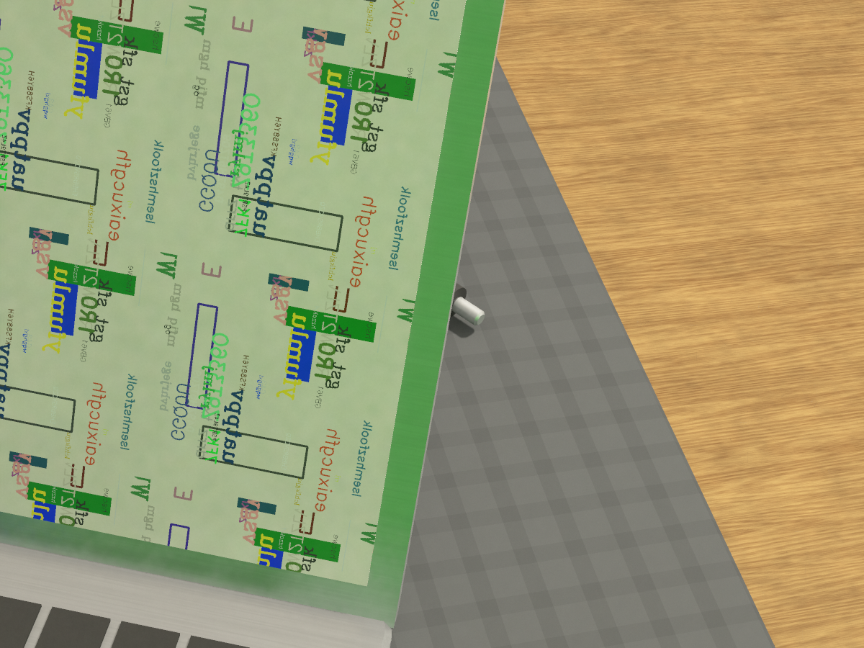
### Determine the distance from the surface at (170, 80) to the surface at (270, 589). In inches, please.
5.5 inches

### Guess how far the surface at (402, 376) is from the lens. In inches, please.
16.4 inches

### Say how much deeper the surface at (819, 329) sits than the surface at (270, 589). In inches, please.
56.8 inches

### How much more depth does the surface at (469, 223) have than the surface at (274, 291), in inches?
6.4 inches

